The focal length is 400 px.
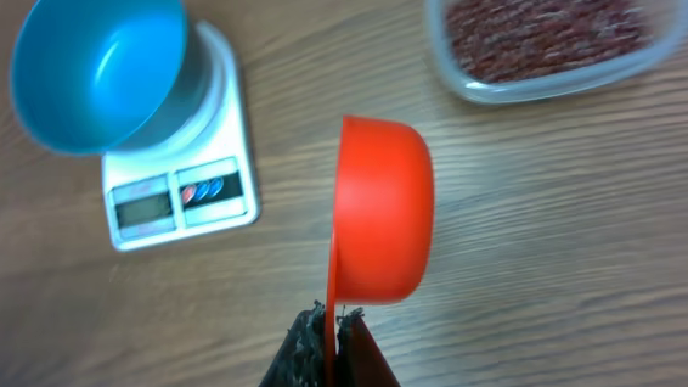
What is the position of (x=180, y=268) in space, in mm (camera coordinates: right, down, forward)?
(-158, 72, 380)

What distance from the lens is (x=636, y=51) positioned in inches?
9.92

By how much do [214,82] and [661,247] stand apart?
0.386 m

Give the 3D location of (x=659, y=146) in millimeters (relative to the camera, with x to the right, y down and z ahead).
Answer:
(244, -36, 304)

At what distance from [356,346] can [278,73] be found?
0.351 metres

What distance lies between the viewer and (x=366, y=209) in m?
0.105

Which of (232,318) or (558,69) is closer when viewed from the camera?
(558,69)

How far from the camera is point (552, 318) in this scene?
0.304 meters

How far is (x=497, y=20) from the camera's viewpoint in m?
0.304

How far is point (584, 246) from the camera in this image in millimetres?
306

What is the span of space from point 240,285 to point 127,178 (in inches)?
6.05

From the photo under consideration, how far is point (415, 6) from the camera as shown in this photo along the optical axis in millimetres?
365

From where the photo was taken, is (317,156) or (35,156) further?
(35,156)

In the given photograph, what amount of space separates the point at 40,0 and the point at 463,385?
470 mm

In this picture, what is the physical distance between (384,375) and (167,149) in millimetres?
345

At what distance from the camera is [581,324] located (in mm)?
299

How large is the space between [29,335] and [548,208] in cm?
51.9

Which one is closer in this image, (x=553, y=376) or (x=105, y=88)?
(x=553, y=376)

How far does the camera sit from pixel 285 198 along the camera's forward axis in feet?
1.201

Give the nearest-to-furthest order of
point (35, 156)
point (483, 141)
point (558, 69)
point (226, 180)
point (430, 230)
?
point (430, 230) < point (558, 69) < point (483, 141) < point (226, 180) < point (35, 156)

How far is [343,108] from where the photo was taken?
0.366 metres

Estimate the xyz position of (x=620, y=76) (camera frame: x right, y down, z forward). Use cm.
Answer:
(18.3, -7.8, 26.0)

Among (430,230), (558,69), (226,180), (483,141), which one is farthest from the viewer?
(226,180)
